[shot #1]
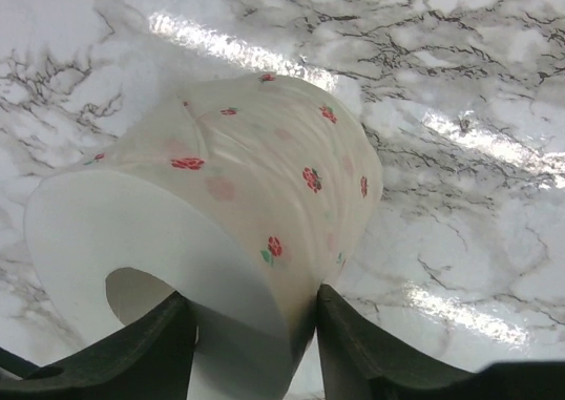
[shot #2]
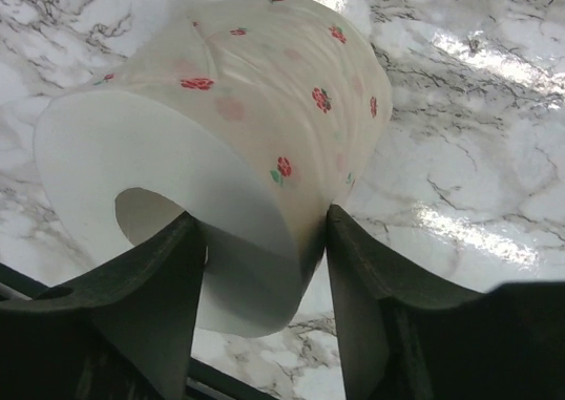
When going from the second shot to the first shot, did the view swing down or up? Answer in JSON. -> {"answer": "up"}
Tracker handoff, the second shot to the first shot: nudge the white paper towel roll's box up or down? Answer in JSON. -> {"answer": "down"}
